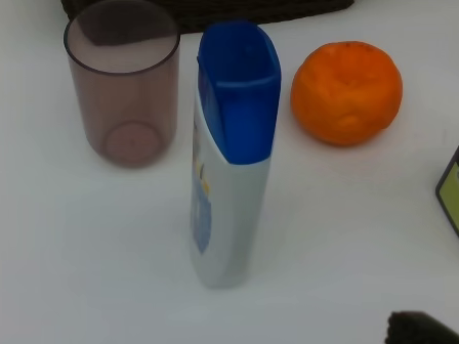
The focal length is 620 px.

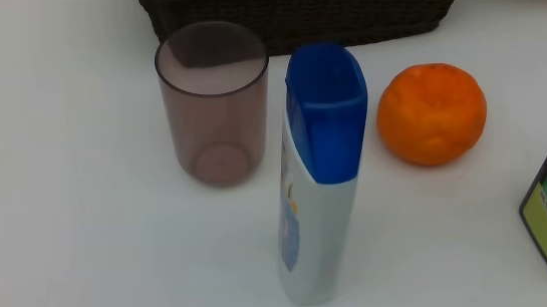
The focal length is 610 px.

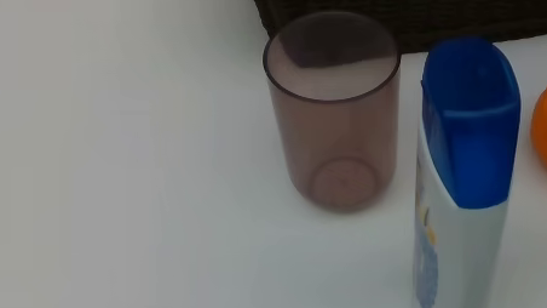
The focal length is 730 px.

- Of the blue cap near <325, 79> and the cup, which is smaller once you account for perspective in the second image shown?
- the blue cap
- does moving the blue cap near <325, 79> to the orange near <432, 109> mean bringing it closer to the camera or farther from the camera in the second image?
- farther
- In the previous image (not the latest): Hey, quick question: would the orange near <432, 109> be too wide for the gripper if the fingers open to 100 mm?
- nope
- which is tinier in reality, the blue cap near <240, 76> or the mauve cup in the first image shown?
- the blue cap
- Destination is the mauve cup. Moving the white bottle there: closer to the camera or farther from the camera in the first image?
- farther
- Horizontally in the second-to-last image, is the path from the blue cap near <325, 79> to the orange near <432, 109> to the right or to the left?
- right
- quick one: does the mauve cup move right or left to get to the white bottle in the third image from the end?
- right
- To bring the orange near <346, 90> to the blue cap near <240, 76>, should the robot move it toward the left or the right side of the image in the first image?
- left
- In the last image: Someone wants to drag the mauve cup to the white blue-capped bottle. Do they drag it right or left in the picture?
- right
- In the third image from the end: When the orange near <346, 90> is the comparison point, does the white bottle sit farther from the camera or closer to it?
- closer
